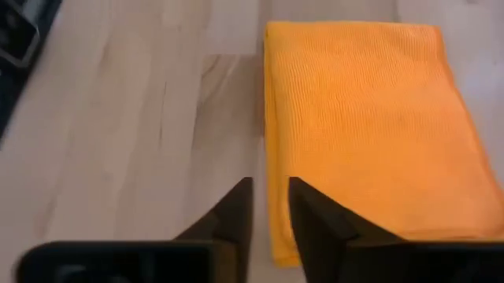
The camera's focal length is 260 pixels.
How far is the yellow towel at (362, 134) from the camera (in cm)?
19.7
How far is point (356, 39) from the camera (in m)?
0.212
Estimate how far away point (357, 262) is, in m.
0.053
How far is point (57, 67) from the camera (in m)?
0.225
